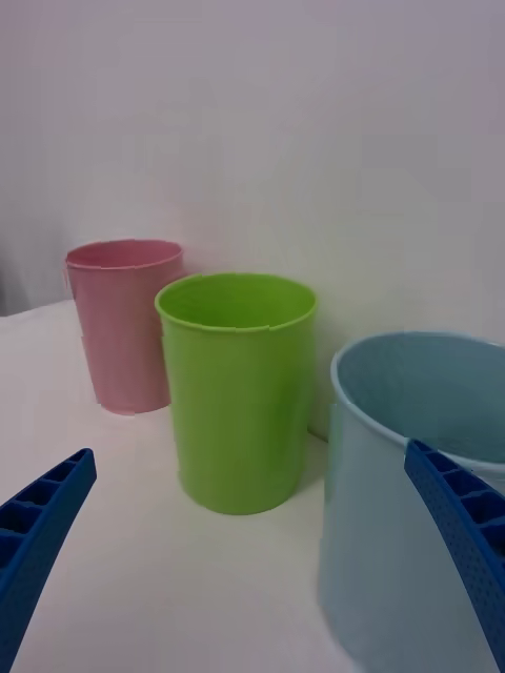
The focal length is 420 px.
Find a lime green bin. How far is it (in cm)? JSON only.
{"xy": [239, 388], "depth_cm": 36.7}
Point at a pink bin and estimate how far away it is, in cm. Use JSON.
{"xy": [122, 326], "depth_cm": 54.7}
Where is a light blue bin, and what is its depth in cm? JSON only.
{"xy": [378, 527], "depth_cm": 24.6}
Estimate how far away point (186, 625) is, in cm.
33.9
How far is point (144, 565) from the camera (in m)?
0.389
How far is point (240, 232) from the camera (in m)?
0.541
